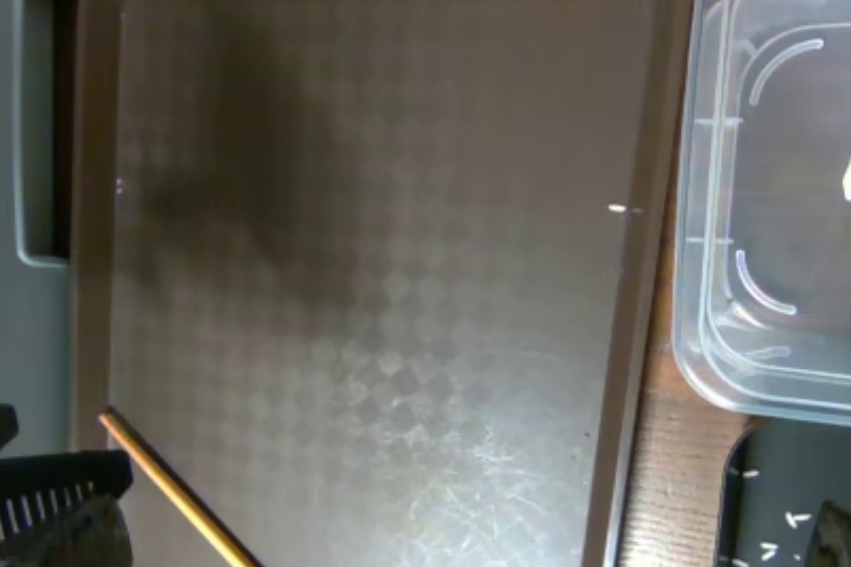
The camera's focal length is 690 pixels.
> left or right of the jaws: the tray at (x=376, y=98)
left
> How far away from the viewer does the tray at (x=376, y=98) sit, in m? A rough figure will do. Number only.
0.31
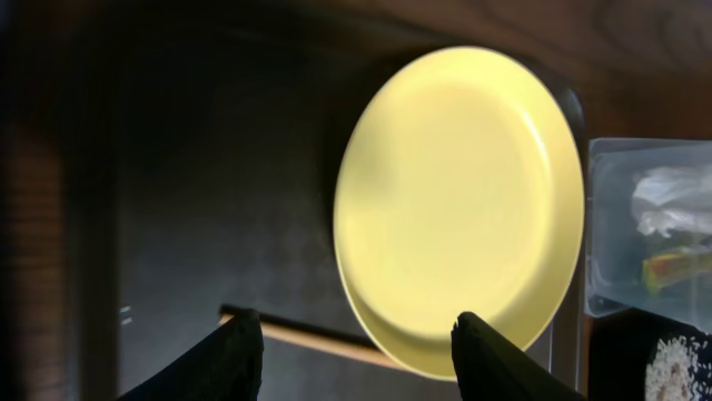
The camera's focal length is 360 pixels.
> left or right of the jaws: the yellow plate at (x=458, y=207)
right
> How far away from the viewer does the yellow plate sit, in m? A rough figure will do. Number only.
0.22
